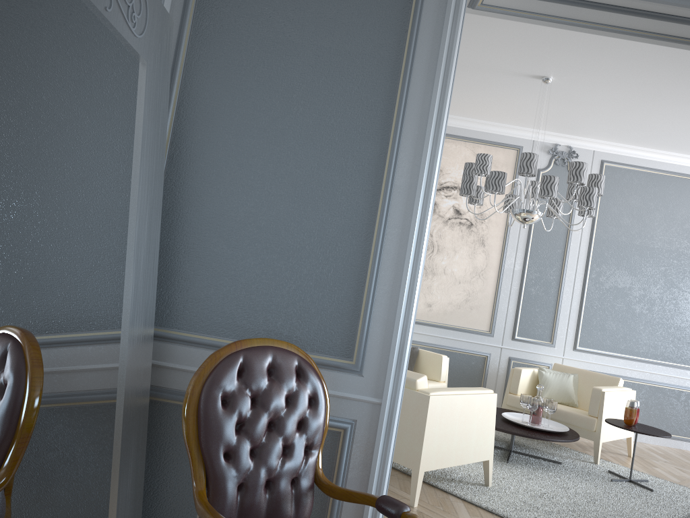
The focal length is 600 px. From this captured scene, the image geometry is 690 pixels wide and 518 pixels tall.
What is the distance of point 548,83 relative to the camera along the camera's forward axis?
14.4 ft

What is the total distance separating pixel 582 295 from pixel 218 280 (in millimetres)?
4532

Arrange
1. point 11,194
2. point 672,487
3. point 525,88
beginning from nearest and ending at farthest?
point 11,194 → point 672,487 → point 525,88

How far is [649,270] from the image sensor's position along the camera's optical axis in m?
5.69

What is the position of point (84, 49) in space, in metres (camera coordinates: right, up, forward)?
(-0.60, 0.46, 1.37)

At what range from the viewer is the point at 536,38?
3.77 m

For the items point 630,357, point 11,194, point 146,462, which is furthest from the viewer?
point 630,357

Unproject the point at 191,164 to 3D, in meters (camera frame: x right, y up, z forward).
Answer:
(-0.53, 0.29, 2.05)

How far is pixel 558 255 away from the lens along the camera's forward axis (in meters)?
5.69

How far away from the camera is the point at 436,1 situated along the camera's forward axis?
2083 millimetres

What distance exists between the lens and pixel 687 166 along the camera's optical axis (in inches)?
226

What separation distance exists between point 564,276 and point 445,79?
13.4ft

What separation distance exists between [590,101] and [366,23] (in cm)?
324

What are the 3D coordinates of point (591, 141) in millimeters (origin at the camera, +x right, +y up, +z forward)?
(2349, 1019, 5684)

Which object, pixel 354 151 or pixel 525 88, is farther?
pixel 525 88

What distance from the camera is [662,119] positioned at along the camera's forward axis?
4835 millimetres

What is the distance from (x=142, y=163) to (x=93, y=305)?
475 mm

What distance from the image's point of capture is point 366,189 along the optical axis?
80.7 inches

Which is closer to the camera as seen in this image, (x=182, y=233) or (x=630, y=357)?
(x=182, y=233)

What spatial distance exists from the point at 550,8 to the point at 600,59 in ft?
6.30

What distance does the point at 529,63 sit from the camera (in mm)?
4170

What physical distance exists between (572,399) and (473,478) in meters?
1.83

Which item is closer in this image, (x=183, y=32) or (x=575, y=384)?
(x=183, y=32)
